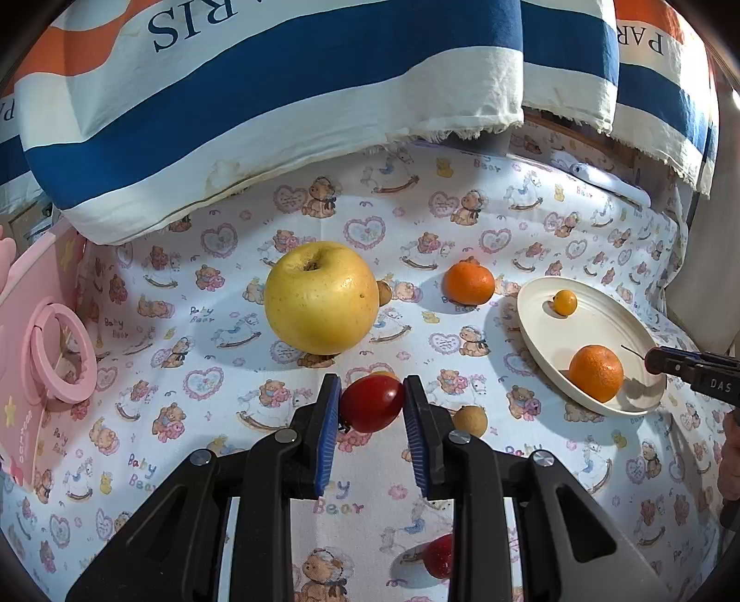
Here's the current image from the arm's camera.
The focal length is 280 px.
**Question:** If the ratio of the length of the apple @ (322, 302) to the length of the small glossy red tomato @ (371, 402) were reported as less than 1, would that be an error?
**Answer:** yes

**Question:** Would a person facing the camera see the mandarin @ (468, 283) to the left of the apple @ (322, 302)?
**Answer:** yes

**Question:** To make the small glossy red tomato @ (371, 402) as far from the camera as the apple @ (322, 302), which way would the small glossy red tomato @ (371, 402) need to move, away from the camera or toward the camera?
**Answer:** away from the camera

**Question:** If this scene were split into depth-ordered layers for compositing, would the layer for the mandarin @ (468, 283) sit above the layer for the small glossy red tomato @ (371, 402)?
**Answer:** no

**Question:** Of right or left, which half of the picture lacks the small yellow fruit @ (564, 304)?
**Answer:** left

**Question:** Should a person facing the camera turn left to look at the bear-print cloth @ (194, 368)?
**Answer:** no

